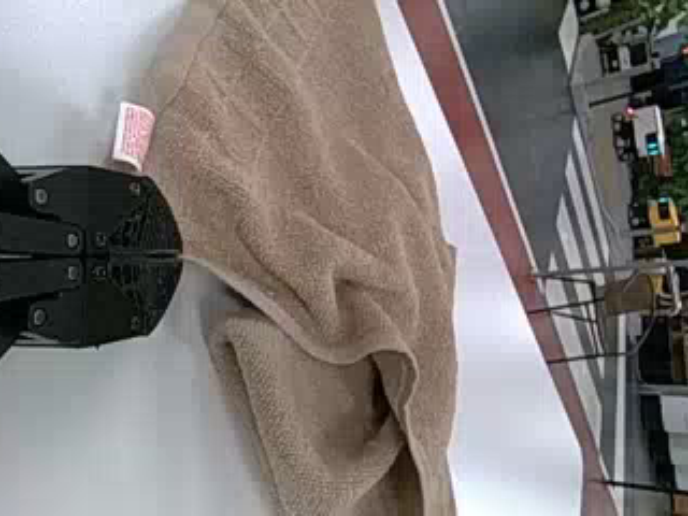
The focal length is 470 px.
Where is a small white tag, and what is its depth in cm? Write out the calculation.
Location: (136, 117)
Opposite edges: (116, 132), (149, 141)
Apparent size = sqrt((149 - 116)^2 + (141 - 132)^2) = 34 px
Real size ≈ 1.4 cm
Distance = focal length * real size / apparent size = 470 * 1.4 / 34 = 19.4 cm
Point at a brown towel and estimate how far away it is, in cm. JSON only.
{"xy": [289, 166], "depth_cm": 26.1}
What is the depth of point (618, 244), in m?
7.471
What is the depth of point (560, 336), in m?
3.990
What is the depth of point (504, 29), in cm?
380.2
